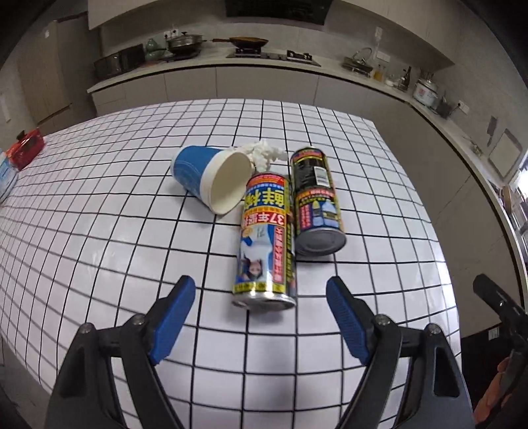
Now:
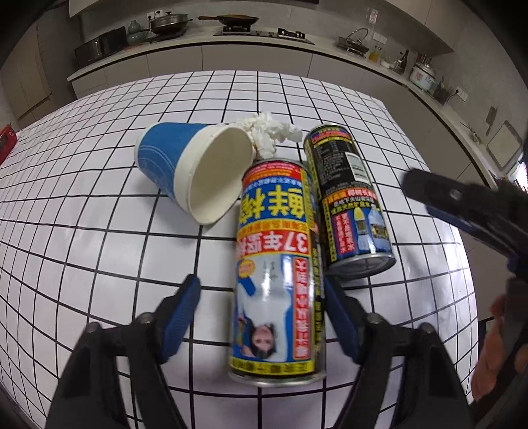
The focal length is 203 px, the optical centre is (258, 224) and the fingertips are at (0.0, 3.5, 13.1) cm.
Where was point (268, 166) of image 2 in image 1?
[264, 176]
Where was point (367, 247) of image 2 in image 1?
[318, 224]
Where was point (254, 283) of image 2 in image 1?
[251, 239]
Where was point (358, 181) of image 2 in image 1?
[319, 185]
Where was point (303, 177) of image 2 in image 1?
[285, 184]
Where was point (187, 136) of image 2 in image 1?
[209, 156]
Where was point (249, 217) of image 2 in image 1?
[250, 205]
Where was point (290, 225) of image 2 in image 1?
[274, 210]
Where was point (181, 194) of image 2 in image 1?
[204, 194]
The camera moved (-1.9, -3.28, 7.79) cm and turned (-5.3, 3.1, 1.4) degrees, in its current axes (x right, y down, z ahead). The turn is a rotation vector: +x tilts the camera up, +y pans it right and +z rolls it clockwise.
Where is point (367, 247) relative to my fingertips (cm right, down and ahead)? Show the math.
In image 1: (318, 224)
Lens distortion: too large to triangulate
Depth by eye ≈ 11.1 cm
Right of the camera ≈ 6.7 cm
Down from the camera ≈ 1.4 cm
Offset = (right, down, depth) − fingertips = (6.7, 1.4, 11.1) − (0.0, 3.5, 13.1) = (6.7, -2.1, -2.0) cm
Would the fingertips close on that exact spot? no
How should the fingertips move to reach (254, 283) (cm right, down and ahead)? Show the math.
In image 1: (251, 239)
Lens distortion: small
Corrected for the turn = (251, 239) rotated by (5.3, -3.1, -1.4) degrees = (240, 221)
Shift in y = 221 − 283 = -62 px
Pixels from centre = 221 − 224 = -3 px
Depth = (focal length × move down − pixels from centre × move ahead) / shift = (203 × (-3.28) − (-3) × 7.79) / (-62) = (-665.84 − (-23.37)) / (-62) = -642.47 / (-62) = 10.4 cm
Right of the camera = (x − centre x) × depth / focal length = (254 − 258) × 10.4 / 203 = -0.2 cm
Down from the camera = (y − centre y) × depth / focal length = (283 − 224) × 10.4 / 203 = 3.0 cm
Offset = (right, down, depth) − fingertips = (-0.2, 3.0, 10.4) − (0.0, 3.5, 13.1) = (-0.2, -0.5, -2.7) cm
Would the fingertips close on that exact spot? maybe
